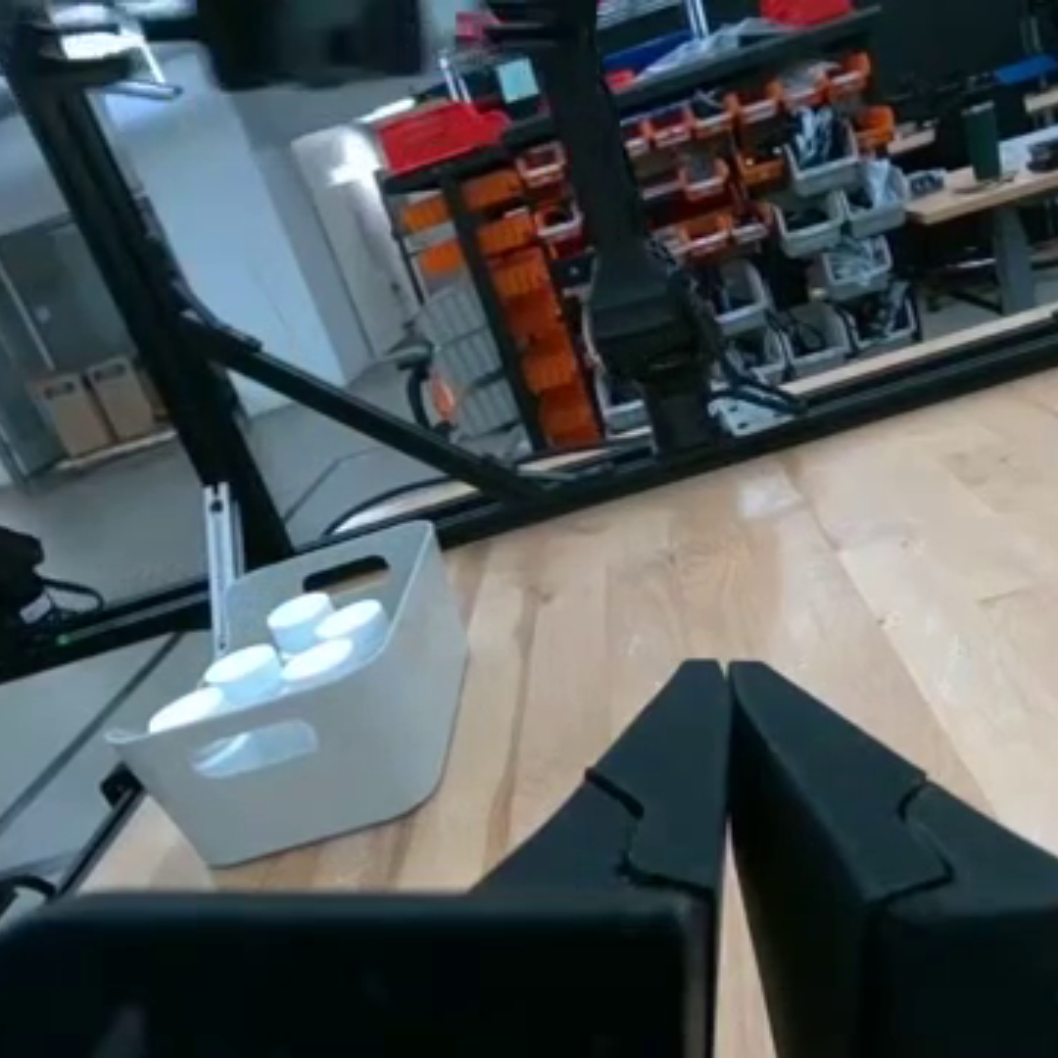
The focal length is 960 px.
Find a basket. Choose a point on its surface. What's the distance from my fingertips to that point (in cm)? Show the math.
Where the fingertips would meet: pixel (715, 695), depth ~ 10.9 cm
Basket: pixel (427, 136), depth ~ 262.5 cm
Ahead = object depth - fingertip depth = 262.5 - 10.9 = 251.6 cm
Right of the fingertips ~ -55.0 cm
Down from the fingertips ~ -111.5 cm
Straight-line distance = sqrt(ahead**2 + right**2 + down**2) = sqrt(251.6**2 + (-55.0)**2 + (-111.5)**2) = 280.6 cm
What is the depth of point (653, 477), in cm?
77.4
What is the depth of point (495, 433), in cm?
324.6
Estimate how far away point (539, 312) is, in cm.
302.4
